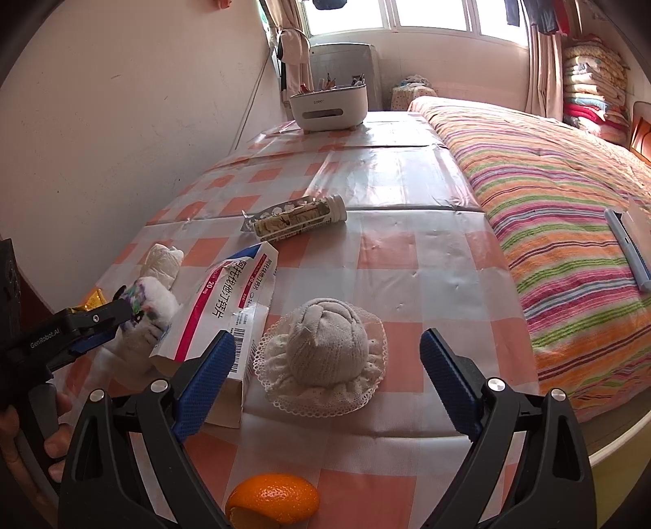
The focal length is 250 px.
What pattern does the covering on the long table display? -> Pink and white checks
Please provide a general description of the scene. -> A long table with a plastic covering stands beside a bed in a bright room, with a window at the far end. Various items rest on the table, including a carton, a lace-edged fabric object, a piece of orange fruit and a white container. Dark gripper jaws extend into the view from the bottom, and a stack of folded textiles stands in the far corner.
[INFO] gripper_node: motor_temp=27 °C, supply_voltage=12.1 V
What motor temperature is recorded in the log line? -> 27 °C
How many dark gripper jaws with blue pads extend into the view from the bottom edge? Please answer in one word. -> Two
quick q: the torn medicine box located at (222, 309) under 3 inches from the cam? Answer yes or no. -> no
